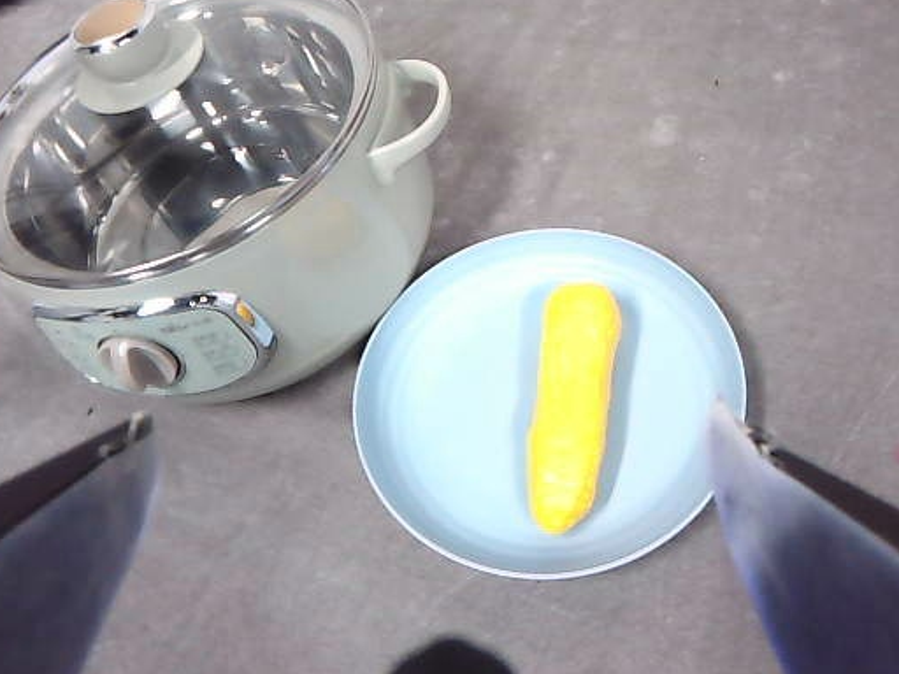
The estimated width of the steamer is 237 millimetres.
Between the plate and the steamer, the one more in the foreground is the steamer.
